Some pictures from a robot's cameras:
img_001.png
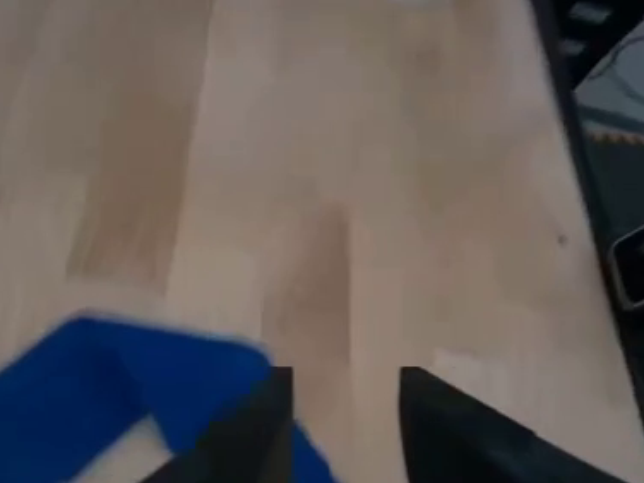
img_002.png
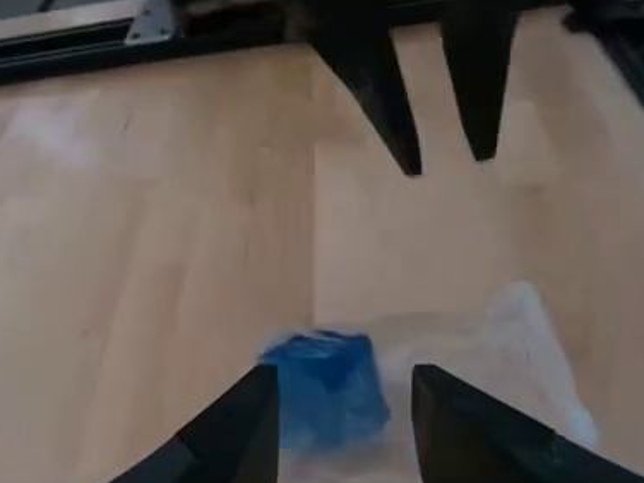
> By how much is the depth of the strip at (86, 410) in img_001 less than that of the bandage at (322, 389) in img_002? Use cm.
3.5 centimetres
